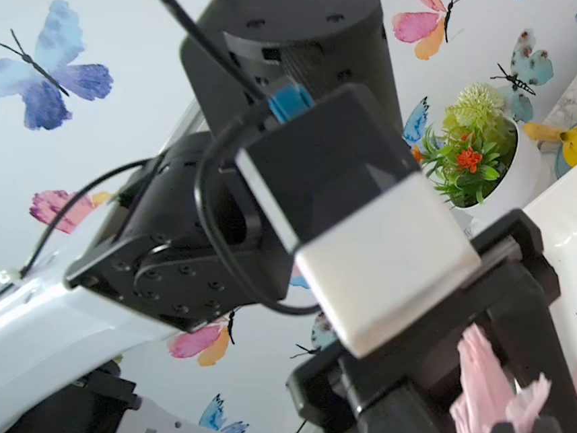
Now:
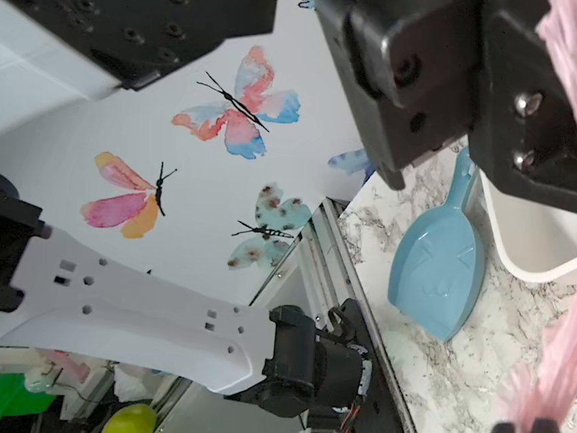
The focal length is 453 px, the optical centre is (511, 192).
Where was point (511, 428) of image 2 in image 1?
on the gripper
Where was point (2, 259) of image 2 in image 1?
[102, 432]
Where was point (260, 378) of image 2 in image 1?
out of view
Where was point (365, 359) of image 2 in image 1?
out of view
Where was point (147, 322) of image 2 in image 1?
out of view
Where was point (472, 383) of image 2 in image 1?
out of view
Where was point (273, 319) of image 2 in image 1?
out of view
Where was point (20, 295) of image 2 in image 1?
out of view
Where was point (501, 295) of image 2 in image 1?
out of view
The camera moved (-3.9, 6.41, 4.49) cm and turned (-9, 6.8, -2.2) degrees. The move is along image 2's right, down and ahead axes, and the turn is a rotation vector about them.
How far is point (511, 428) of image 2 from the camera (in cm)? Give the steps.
Same point in image 1: it moves with the camera, so can't triangulate
Estimated depth ≈ 8.8 cm
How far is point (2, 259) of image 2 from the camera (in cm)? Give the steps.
Same point in image 1: (102, 432)
Lens distortion: small, but non-square pixels can throw off triangulation
Estimated depth ≈ 26.3 cm
